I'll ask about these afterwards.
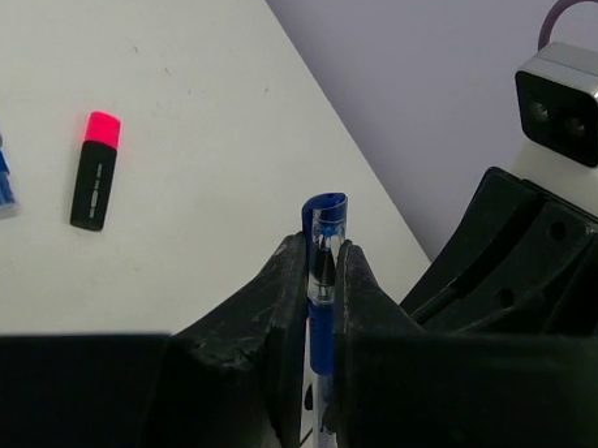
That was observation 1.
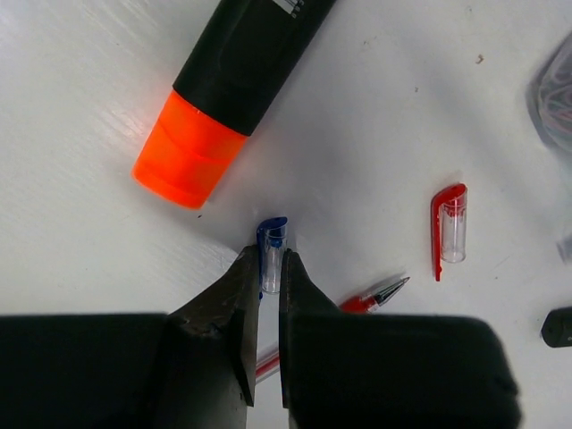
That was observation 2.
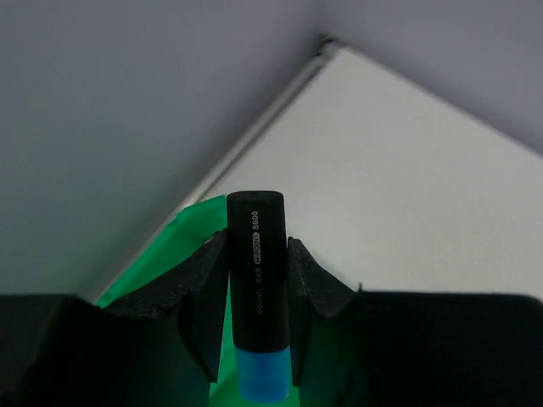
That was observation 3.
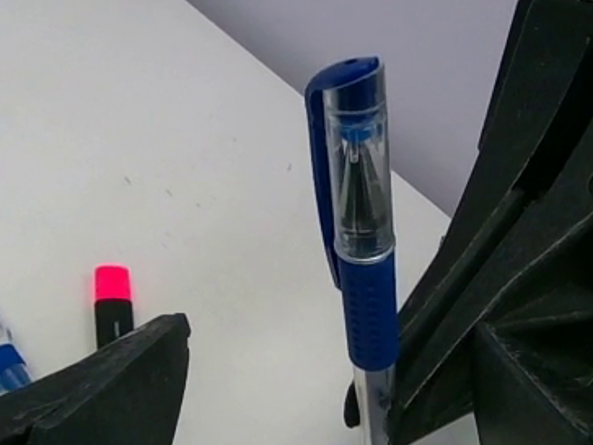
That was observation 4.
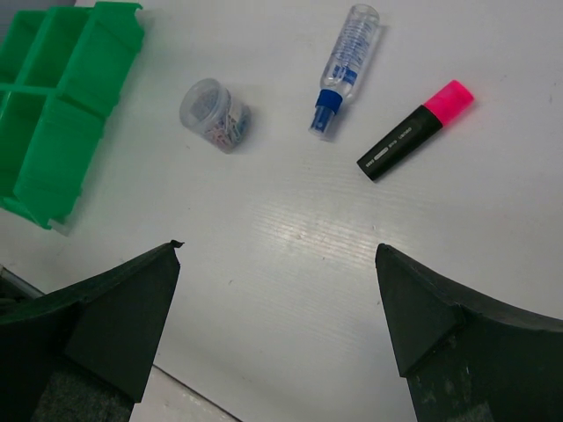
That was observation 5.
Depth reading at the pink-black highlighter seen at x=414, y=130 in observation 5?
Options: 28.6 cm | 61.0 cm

28.6 cm

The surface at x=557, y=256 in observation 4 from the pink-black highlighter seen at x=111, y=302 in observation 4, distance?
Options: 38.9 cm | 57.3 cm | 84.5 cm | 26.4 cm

38.9 cm

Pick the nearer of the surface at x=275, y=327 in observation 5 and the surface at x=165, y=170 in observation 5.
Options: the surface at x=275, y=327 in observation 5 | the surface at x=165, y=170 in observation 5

the surface at x=275, y=327 in observation 5

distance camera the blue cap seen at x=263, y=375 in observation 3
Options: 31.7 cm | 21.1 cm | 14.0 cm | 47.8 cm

14.0 cm

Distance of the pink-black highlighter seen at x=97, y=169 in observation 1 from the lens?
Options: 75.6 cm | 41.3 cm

41.3 cm

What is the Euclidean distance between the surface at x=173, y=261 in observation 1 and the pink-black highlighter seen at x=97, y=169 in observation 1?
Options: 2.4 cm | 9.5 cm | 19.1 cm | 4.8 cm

9.5 cm

